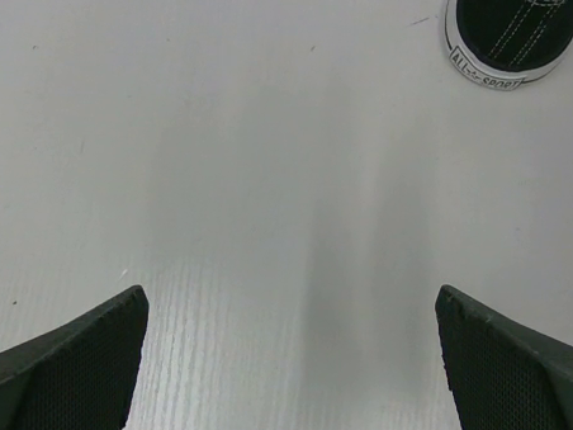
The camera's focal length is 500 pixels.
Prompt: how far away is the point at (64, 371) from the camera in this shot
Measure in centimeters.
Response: 9.6 centimeters

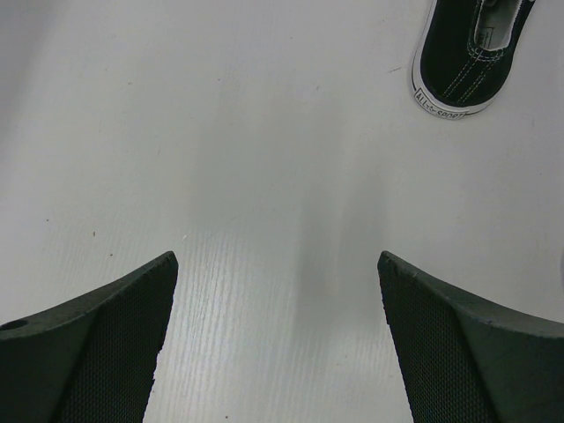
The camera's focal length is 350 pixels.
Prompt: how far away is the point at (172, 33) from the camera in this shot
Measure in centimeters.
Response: 31.1 centimeters

